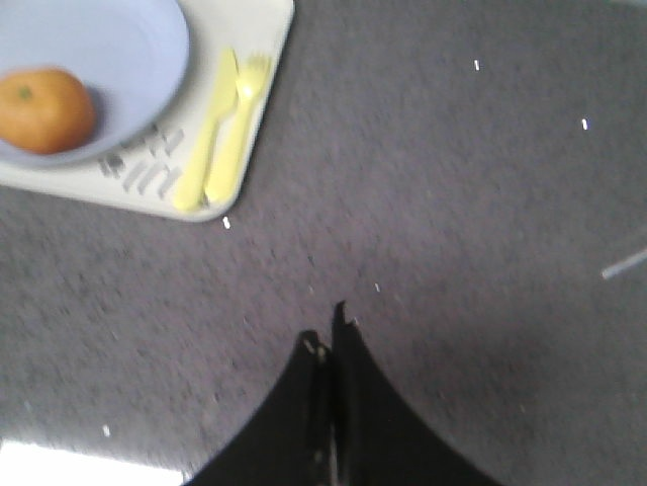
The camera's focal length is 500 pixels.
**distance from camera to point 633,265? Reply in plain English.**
Measured from the camera, point 633,265 is 41.3 centimetres away.

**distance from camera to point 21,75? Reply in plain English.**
Measured from the camera, point 21,75 is 36.4 centimetres away.

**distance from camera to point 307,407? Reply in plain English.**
Measured from the camera, point 307,407 is 8.0 centimetres away.

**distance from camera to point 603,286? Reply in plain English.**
Measured from the camera, point 603,286 is 40.6 centimetres away.

